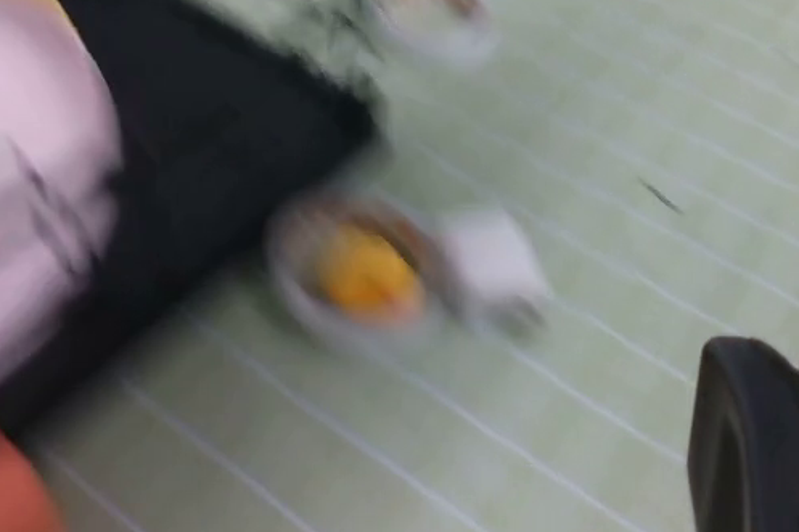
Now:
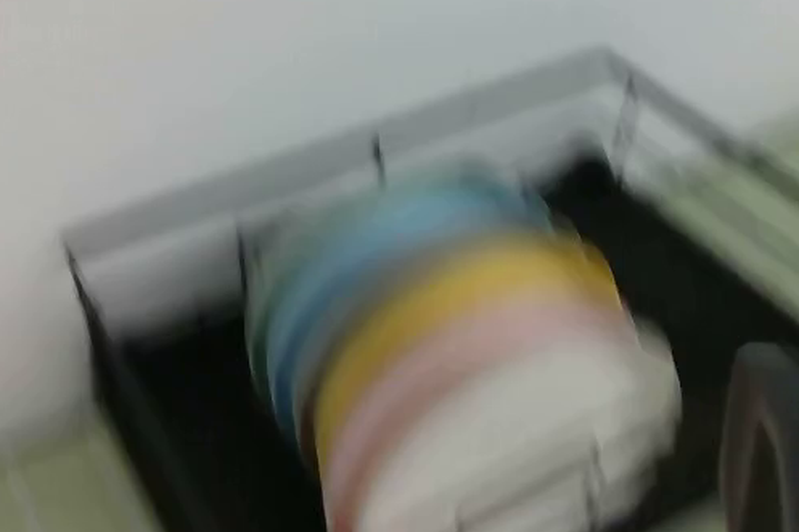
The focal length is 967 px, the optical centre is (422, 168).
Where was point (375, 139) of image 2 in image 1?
out of view
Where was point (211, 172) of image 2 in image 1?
out of view
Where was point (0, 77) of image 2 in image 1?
out of view
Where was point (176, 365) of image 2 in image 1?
out of view
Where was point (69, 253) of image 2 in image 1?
out of view
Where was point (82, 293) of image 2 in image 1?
out of view
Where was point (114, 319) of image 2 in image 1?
out of view
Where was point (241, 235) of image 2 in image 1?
out of view
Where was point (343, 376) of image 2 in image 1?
out of view
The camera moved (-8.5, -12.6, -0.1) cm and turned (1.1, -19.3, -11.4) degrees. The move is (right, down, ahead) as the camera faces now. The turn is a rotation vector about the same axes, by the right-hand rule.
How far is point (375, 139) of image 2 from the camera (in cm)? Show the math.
In image 1: out of view, so can't triangulate
Estimated depth ≈ 62.6 cm
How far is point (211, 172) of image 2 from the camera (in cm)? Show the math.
In image 1: out of view, so can't triangulate
Estimated depth ≈ 57.4 cm
